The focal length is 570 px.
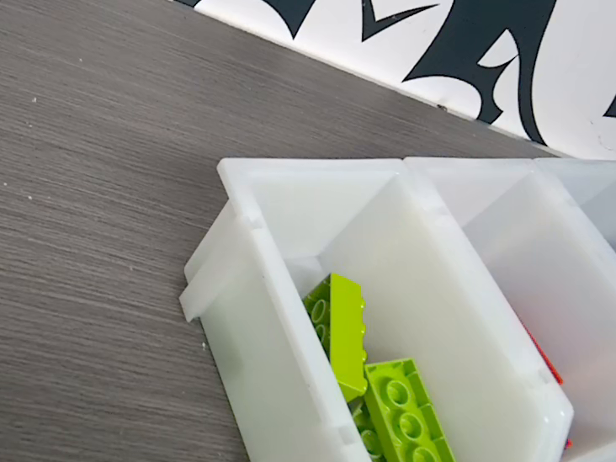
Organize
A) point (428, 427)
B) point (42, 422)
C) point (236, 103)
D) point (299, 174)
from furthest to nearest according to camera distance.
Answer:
point (236, 103), point (428, 427), point (299, 174), point (42, 422)

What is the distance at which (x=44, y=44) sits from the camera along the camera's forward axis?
0.360 m

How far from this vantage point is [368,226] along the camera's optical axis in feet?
1.142

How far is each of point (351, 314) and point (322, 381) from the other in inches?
3.93

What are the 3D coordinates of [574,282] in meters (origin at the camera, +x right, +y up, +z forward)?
(0.153, -0.031, 0.400)

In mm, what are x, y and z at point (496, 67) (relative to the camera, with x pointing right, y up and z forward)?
(172, 148, 637)

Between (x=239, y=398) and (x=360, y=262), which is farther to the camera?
(x=360, y=262)

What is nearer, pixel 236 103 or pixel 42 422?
pixel 42 422

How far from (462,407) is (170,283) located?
15.9 centimetres

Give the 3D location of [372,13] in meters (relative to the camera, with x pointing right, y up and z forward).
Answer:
(0.051, 0.186, 0.567)

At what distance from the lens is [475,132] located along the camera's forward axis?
1.969 ft

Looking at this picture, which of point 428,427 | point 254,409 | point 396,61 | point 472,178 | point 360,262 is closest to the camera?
point 254,409

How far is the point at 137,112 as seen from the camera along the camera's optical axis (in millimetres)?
371

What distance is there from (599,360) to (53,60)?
15.01 inches

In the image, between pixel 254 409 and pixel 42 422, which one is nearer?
pixel 42 422

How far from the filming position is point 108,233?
301 mm

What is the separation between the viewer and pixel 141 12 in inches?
17.23

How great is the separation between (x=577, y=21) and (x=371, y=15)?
0.624 feet

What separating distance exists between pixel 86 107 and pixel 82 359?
0.169 meters

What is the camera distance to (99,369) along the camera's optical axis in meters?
0.253

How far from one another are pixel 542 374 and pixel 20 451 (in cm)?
23.8

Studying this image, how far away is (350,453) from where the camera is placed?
0.690 ft

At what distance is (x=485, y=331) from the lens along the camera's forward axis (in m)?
0.299
